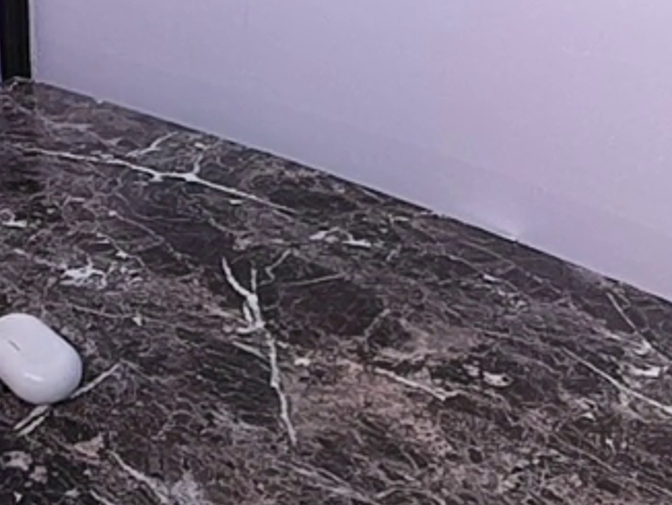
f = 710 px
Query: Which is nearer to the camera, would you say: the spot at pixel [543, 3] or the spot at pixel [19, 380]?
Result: spot at pixel [19, 380]
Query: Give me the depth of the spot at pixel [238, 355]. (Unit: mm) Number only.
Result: 382
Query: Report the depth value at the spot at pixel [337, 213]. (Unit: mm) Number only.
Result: 542
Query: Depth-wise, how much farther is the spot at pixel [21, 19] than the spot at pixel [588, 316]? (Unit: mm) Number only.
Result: 326
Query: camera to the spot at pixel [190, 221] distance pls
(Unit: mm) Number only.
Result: 508
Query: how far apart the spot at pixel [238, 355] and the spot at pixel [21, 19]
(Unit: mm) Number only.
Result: 622
